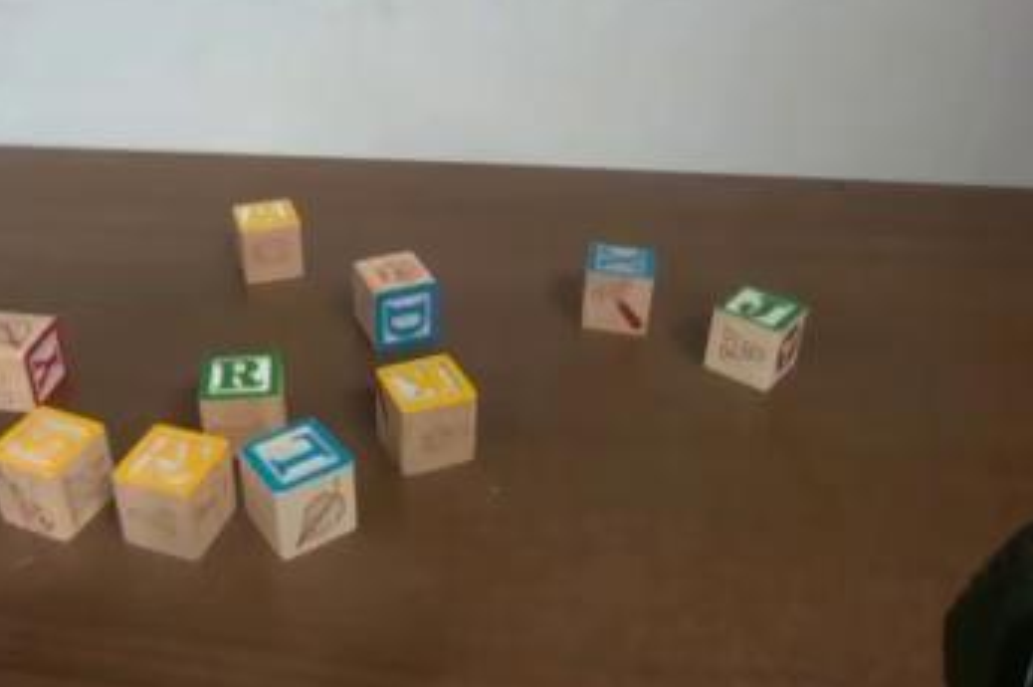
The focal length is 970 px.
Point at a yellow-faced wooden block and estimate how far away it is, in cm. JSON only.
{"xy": [171, 473], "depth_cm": 32.8}
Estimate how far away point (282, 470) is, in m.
0.326
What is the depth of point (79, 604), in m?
0.317
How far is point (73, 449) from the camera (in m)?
0.338
